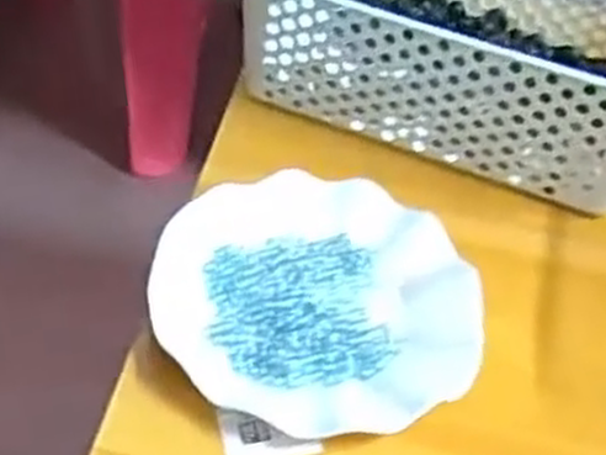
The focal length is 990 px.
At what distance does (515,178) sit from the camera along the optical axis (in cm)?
66.7

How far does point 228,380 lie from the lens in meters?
0.519

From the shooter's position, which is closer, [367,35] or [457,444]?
[457,444]

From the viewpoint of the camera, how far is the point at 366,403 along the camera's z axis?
1.692 ft

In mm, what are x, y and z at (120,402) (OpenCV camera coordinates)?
(-96, 91, 519)

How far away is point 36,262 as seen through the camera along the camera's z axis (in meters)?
1.248

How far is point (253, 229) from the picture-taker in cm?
60.0

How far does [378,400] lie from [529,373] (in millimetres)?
105

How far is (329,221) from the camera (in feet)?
2.002

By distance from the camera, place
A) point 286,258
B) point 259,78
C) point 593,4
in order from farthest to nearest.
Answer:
point 593,4, point 259,78, point 286,258

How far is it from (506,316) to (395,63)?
6.73 inches

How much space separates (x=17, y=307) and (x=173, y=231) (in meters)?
0.702

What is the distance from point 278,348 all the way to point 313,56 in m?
0.213

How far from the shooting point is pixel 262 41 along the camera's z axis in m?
0.666

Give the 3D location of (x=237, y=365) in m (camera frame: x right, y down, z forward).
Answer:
(-0.035, 0.073, 0.531)

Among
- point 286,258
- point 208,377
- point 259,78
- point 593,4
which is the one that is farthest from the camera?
point 593,4

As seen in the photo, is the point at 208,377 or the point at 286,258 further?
the point at 286,258

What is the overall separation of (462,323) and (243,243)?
0.137m

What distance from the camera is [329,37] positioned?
25.18 inches

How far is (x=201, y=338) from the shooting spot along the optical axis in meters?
0.537

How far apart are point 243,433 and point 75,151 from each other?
86.4 cm

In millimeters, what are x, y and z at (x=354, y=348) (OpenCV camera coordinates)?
(28, 67, 555)
